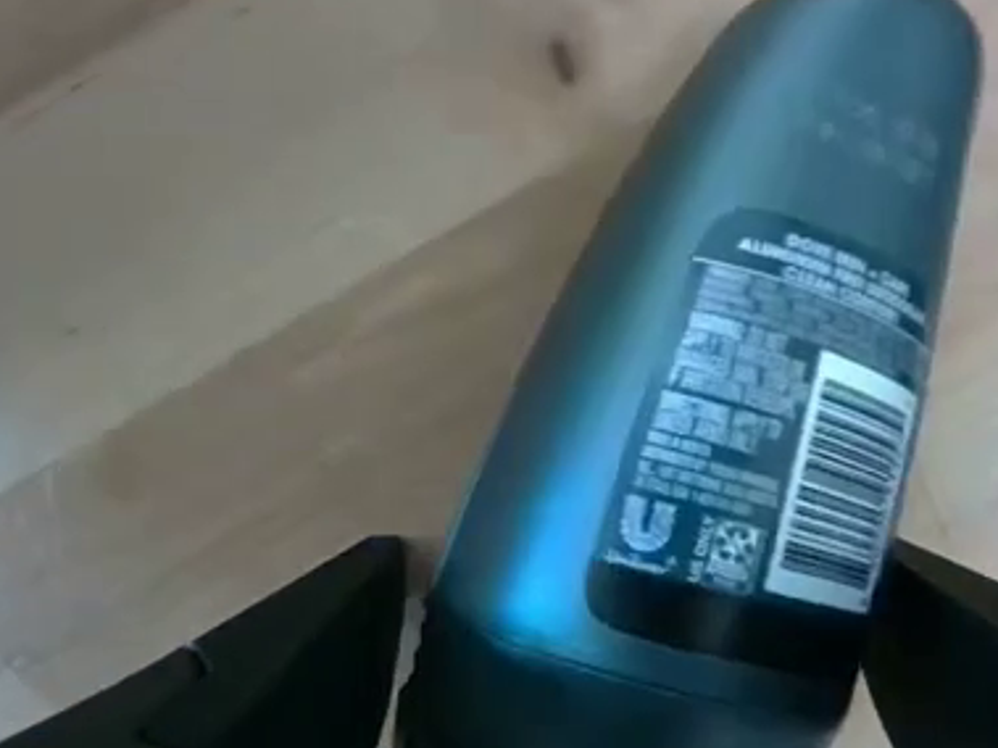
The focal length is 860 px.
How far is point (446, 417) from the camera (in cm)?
10.3
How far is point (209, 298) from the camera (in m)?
0.09
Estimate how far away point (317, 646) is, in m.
0.08
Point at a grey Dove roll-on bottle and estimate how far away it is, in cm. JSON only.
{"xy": [628, 694], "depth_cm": 7.8}
